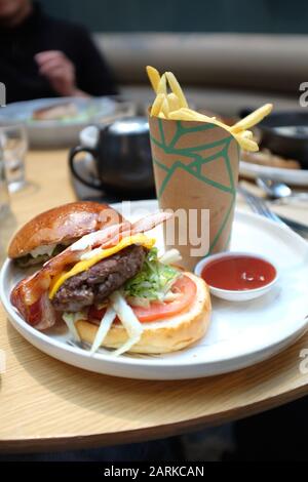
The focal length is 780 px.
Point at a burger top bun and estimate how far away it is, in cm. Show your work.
Location: (62, 226)
Endpoints: (8, 247), (114, 209)
Size in pixels = √((114 − 8)² + (247 − 209)²) = 113 px
Real size ≈ 9.5 cm
Depth = focal length × real size / size in pixels = 780 × 9.5 / 113 = 65.6 cm
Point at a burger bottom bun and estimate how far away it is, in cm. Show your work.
Location: (160, 328)
Endpoints: (82, 339), (209, 315)
Size in pixels = √((209 − 82)² + (339 − 315)²) = 129 px
Real size ≈ 9.5 cm
Depth = focal length × real size / size in pixels = 780 × 9.5 / 129 = 57.4 cm
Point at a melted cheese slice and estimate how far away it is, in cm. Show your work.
Location: (99, 257)
Endpoints: (49, 290), (146, 236)
Size in pixels = √((146 − 49)² + (290 − 236)²) = 111 px
Real size ≈ 8.4 cm
Depth = focal length × real size / size in pixels = 780 × 8.4 / 111 = 59.0 cm
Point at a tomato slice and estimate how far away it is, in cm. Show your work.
Location: (160, 307)
Endpoints: (89, 318), (195, 293)
Size in pixels = √((195 − 89)² + (318 − 293)²) = 109 px
Real size ≈ 8.3 cm
Depth = focal length × real size / size in pixels = 780 × 8.3 / 109 = 59.4 cm
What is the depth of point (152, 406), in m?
0.538
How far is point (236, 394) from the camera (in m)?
0.543
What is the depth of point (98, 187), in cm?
89.3
